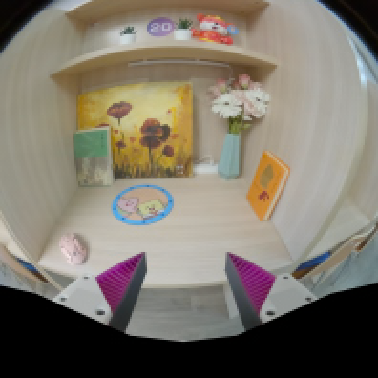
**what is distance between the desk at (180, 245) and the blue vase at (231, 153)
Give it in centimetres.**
~40.6 centimetres

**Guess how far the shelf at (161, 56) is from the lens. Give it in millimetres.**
~436 millimetres

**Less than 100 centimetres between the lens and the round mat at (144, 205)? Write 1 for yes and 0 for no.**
1

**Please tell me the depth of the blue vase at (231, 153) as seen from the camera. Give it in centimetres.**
~63.8 centimetres

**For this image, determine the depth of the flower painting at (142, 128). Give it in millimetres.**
~612 millimetres

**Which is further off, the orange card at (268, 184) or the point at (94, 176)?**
the point at (94, 176)

